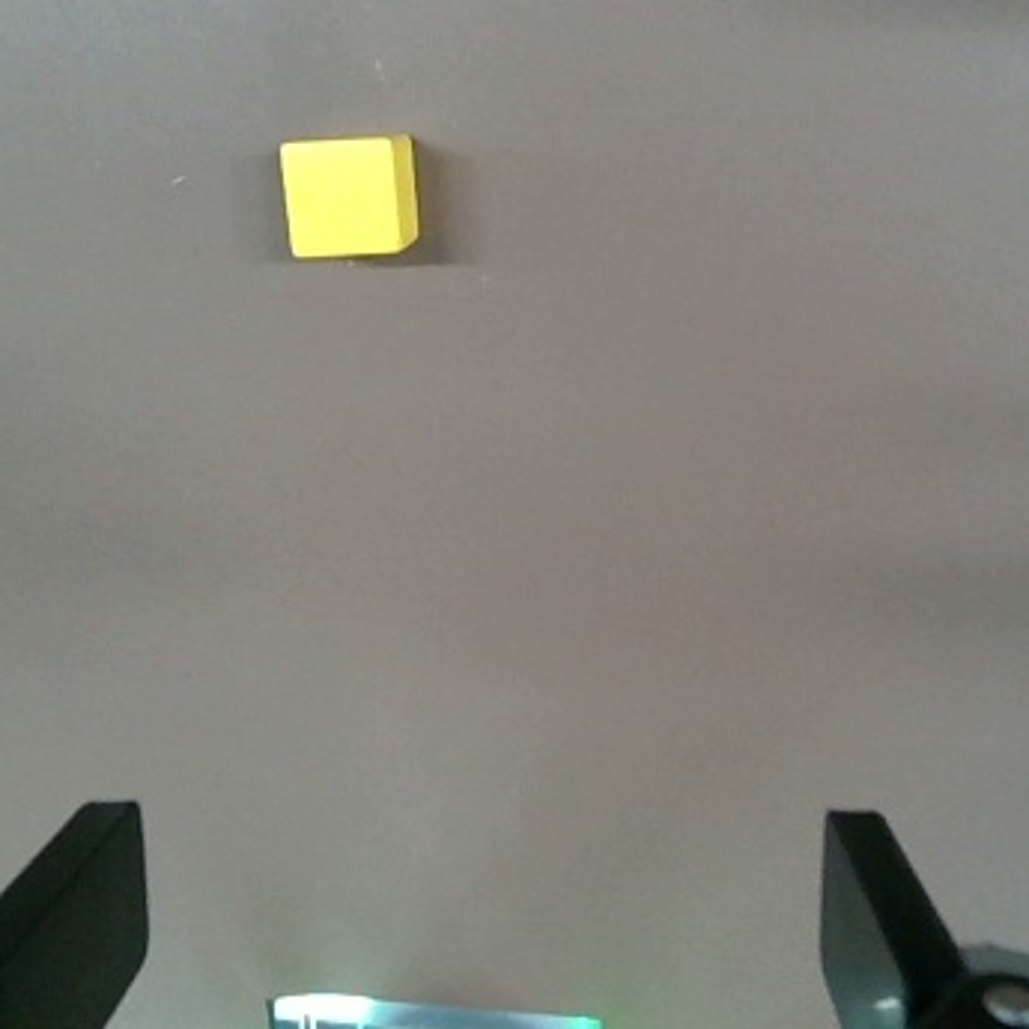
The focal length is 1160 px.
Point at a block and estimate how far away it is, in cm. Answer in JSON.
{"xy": [347, 195], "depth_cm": 50.4}
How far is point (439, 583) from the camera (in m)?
0.60
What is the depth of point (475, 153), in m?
0.54
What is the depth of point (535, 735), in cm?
62.7
